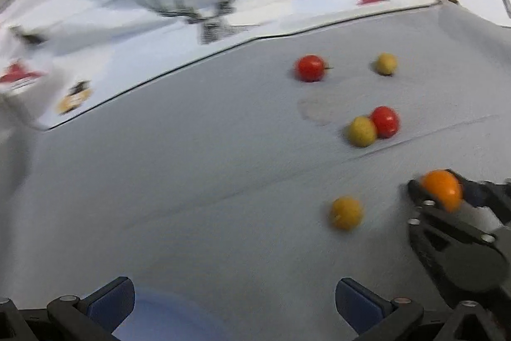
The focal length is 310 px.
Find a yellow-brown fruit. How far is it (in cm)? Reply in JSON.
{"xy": [347, 212], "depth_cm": 23.4}
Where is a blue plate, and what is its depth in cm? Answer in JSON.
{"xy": [171, 331], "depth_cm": 21.5}
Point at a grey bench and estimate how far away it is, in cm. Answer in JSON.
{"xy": [171, 185], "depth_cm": 29.6}
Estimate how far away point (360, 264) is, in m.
0.23
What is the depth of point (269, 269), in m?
0.24
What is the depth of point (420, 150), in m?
0.26
